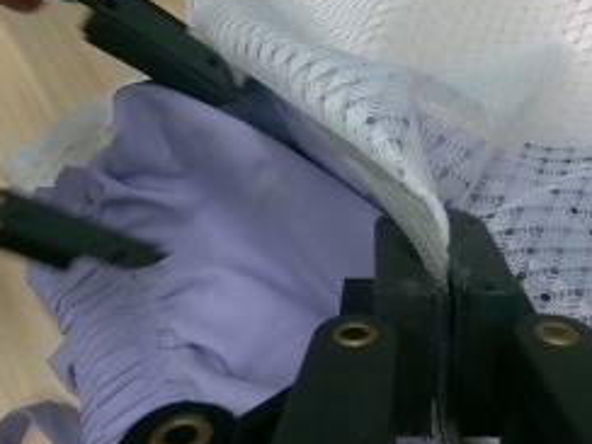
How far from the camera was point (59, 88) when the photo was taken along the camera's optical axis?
0.844 ft

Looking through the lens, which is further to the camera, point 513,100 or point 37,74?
point 37,74

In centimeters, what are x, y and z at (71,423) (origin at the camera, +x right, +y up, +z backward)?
(-7.8, -7.1, -20.1)

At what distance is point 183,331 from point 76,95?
13.3cm

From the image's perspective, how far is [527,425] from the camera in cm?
6.4

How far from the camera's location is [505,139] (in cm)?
19.2

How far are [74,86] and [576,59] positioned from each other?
0.726 feet

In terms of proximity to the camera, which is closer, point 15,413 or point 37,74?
point 15,413

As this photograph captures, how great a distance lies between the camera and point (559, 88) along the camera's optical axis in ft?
0.66

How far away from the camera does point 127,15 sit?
0.497 ft

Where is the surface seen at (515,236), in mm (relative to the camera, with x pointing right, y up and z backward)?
(76, -5, -174)

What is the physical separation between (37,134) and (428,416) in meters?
0.22

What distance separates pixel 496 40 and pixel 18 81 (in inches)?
8.54

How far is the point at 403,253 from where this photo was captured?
88mm

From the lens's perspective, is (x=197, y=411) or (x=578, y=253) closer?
(x=197, y=411)

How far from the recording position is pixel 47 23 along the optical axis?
27.4 centimetres

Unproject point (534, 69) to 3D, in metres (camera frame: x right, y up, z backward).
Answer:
(0.097, 0.062, -0.201)

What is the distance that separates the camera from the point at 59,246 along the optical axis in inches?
6.22

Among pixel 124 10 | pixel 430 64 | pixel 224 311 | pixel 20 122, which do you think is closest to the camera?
pixel 124 10

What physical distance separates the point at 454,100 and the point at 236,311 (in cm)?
11.3

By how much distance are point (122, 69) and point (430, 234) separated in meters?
0.21

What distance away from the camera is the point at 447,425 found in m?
0.08

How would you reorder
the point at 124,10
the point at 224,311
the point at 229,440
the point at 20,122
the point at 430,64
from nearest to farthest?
1. the point at 229,440
2. the point at 124,10
3. the point at 224,311
4. the point at 430,64
5. the point at 20,122
